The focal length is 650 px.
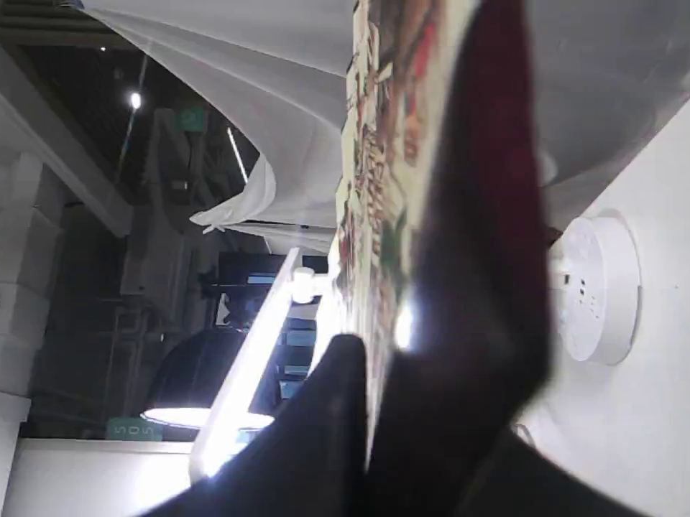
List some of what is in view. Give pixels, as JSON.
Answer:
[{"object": "fan", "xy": [389, 144]}]

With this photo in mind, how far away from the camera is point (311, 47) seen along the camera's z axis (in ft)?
5.454

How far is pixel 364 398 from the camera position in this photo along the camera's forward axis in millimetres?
90

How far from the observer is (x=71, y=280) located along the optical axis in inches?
178.77

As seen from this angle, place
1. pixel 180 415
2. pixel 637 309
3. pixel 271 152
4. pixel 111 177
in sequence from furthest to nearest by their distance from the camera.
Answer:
pixel 111 177 > pixel 180 415 > pixel 271 152 > pixel 637 309

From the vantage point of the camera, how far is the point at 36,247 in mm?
4080

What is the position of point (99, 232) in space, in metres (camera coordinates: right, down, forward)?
(-1.820, -0.201, 4.931)

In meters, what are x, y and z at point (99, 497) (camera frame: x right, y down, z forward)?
(-1.336, 1.305, 3.723)

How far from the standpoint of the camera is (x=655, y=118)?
1.764 m

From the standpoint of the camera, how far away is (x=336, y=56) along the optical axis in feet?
5.521

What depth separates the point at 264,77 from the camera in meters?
1.777

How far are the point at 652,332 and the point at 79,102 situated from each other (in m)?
4.509

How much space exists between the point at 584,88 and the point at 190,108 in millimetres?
4253

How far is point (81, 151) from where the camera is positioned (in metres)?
4.485

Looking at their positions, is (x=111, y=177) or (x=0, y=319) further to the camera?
(x=111, y=177)

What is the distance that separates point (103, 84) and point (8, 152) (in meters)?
0.845

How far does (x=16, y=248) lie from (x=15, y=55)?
1101 mm

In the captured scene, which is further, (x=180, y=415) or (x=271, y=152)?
(x=180, y=415)
